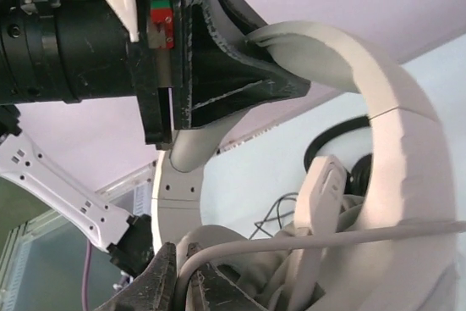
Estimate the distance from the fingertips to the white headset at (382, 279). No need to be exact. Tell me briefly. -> About 7 centimetres.
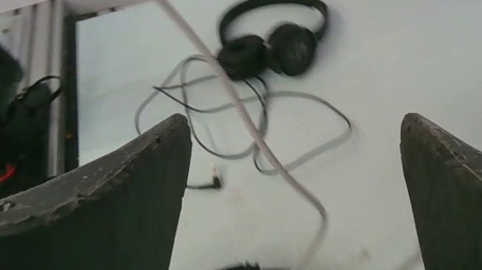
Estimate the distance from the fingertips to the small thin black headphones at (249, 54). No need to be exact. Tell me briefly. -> About 43 centimetres.
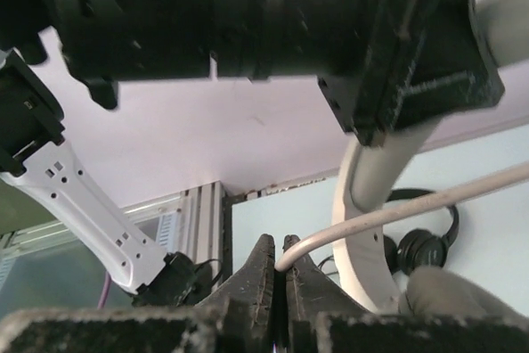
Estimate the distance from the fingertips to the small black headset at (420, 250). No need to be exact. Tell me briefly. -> About 40 centimetres.
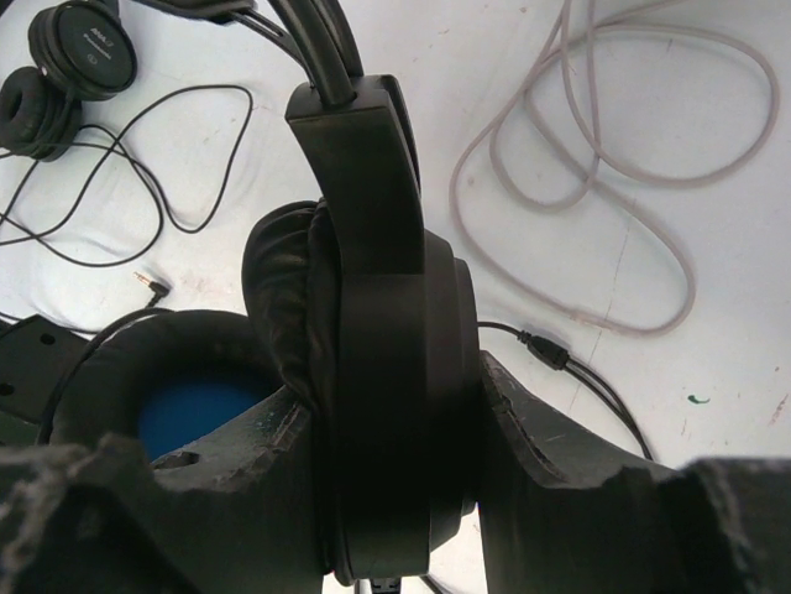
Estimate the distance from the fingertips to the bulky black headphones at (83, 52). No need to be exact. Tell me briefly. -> About 39 centimetres.
